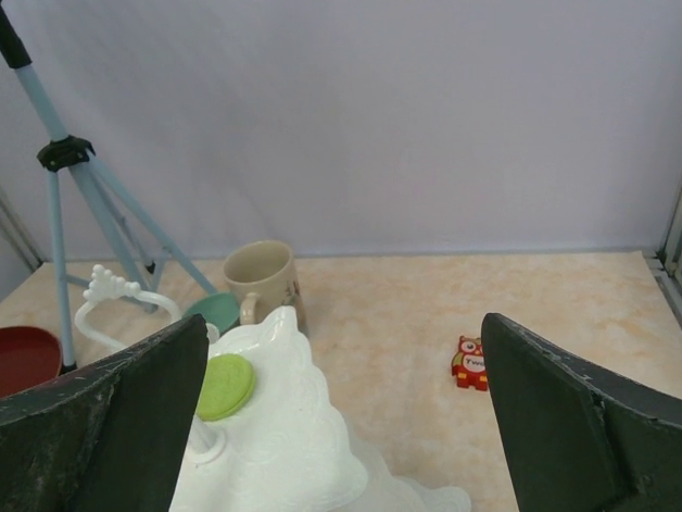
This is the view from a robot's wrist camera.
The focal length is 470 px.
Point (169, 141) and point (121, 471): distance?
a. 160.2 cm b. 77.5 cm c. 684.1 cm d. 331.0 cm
b
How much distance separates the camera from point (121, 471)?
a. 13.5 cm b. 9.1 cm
b
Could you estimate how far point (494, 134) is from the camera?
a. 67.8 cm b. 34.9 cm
a
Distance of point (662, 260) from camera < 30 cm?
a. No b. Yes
a
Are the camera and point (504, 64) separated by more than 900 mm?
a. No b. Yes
a
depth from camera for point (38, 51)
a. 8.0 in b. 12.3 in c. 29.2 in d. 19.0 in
c
